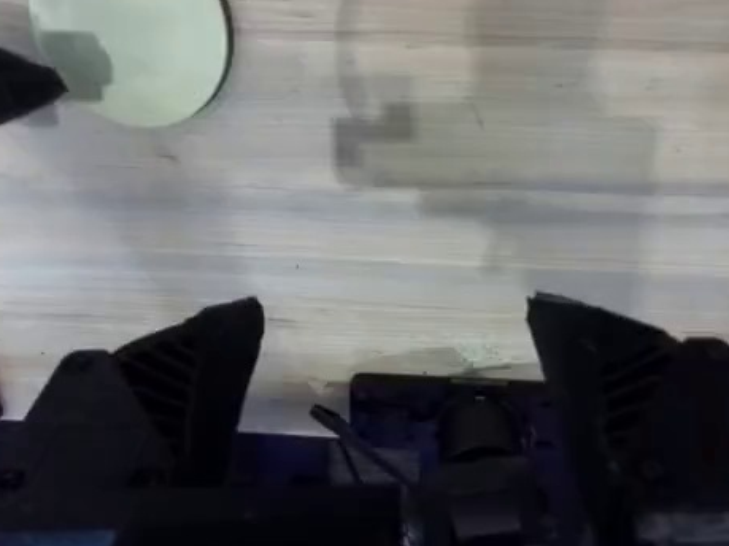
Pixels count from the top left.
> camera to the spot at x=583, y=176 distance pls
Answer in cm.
around 36.5 cm
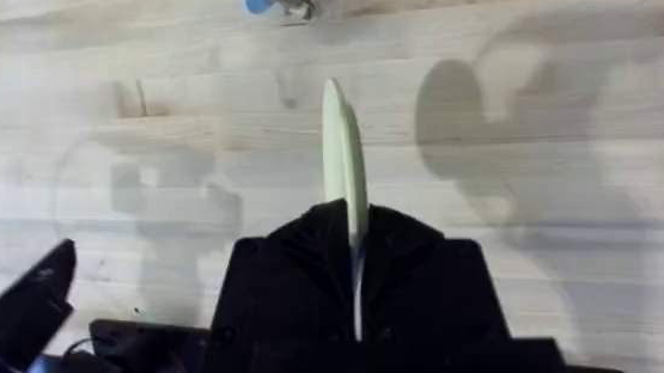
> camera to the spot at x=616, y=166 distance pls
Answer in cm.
around 40.6 cm
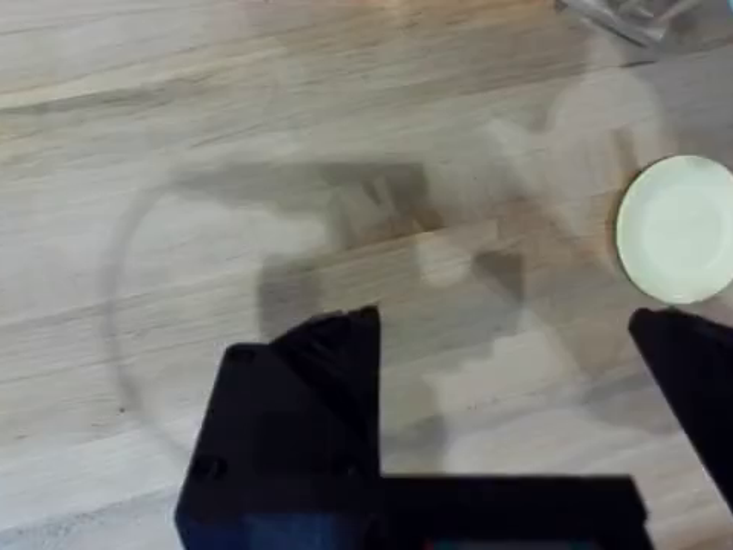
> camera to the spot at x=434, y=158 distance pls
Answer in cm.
around 40.6 cm
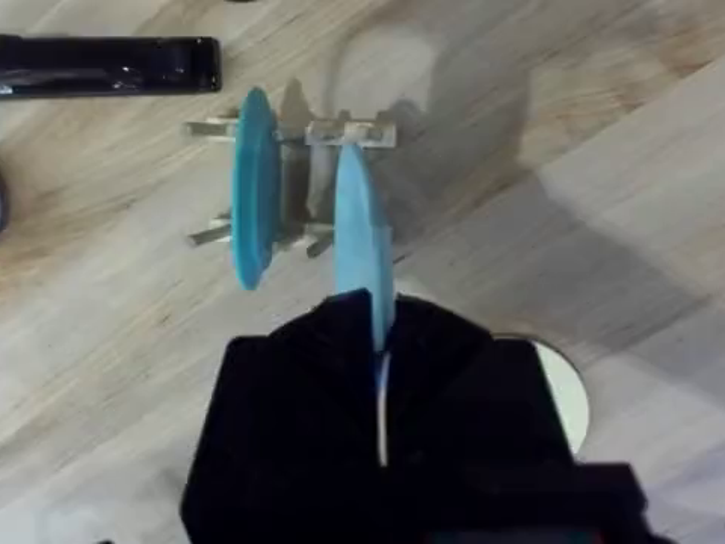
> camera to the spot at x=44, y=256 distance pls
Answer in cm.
around 42.3 cm
